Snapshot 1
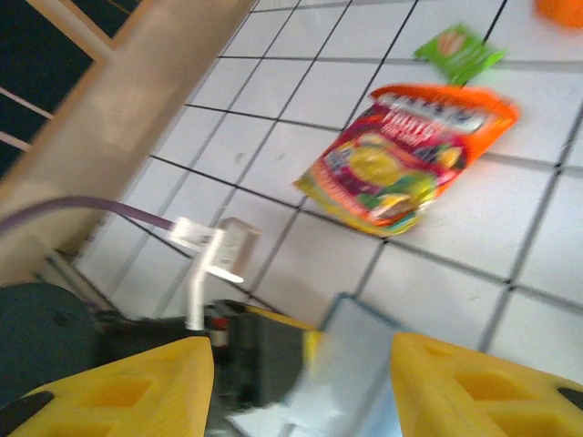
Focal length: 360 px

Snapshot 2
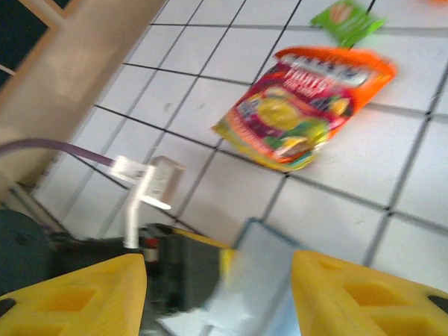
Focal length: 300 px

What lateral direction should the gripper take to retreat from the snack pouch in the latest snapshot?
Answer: Left.
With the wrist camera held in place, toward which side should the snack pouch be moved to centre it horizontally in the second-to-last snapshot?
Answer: Left.
